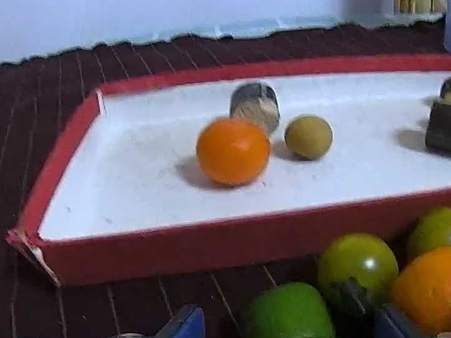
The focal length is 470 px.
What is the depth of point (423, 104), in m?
0.369
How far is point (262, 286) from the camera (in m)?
0.205
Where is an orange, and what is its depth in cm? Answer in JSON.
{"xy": [450, 289], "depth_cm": 15.3}
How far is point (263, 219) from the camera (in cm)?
19.5
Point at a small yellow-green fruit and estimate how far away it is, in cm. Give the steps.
Pixel: (307, 134)
Opposite edges: (287, 125), (330, 147)
Apparent size = √((330 − 287)² + (147 − 125)²) = 48 px
Real size ≈ 2.9 cm
Depth = focal length × real size / apparent size = 470 × 2.9 / 48 = 28.4 cm
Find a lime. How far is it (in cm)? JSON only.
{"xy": [443, 227], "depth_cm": 19.1}
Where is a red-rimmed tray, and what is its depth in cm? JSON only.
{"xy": [119, 202], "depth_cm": 26.2}
